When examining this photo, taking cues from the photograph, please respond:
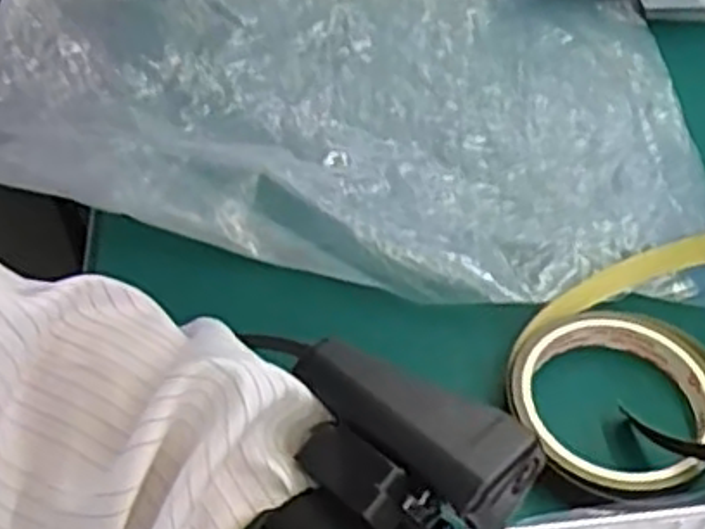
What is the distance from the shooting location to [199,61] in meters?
0.561

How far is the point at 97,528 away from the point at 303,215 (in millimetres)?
236

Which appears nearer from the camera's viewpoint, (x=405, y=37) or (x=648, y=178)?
(x=648, y=178)

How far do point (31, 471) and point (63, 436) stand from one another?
0.042ft

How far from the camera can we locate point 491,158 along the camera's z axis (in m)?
0.532

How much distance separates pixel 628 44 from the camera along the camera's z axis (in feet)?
2.013

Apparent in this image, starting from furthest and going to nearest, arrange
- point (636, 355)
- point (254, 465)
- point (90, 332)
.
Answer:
1. point (636, 355)
2. point (90, 332)
3. point (254, 465)

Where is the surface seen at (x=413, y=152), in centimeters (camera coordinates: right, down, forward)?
(3.3, -5.9, 53.0)

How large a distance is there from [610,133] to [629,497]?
0.231 meters

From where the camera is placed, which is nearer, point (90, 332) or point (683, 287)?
point (90, 332)

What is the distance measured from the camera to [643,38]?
616 millimetres

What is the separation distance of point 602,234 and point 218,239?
0.183m

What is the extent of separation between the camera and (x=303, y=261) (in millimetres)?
472

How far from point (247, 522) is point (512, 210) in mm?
274

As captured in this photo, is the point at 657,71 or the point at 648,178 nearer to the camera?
the point at 648,178

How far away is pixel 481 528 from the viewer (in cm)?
26.4

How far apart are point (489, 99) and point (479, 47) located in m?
0.056

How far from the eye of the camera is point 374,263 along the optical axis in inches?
18.19

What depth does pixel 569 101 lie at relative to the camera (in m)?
0.565

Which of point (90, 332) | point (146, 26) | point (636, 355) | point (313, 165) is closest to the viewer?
point (90, 332)

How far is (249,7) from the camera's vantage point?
23.63 inches

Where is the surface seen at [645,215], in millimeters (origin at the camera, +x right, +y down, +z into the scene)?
(146, -25, 491)

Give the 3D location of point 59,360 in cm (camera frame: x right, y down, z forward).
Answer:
(-8.3, 2.7, 29.0)
